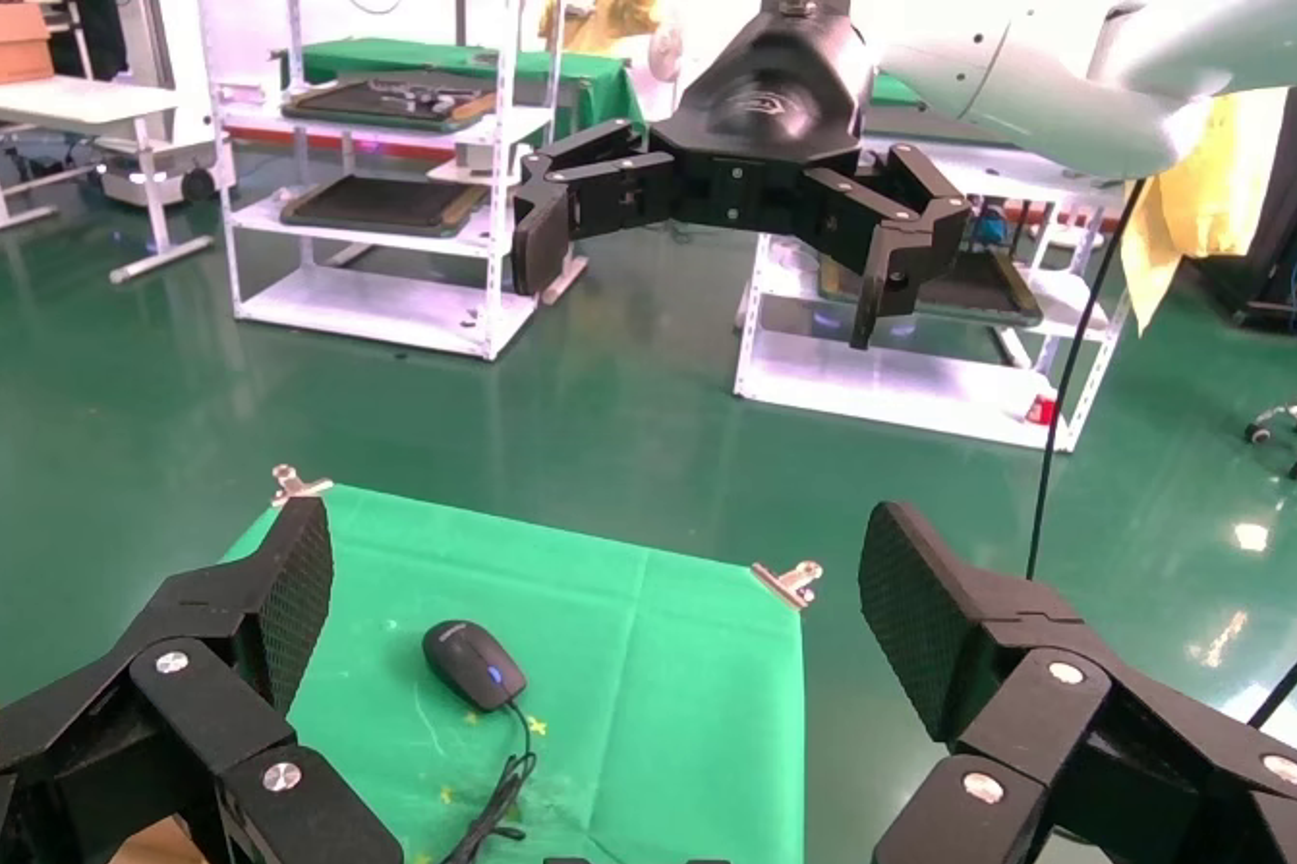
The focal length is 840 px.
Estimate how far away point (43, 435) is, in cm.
223.7
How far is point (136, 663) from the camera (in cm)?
10.5
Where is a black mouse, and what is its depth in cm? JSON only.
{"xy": [466, 656], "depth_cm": 71.2}
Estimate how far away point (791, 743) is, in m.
0.704
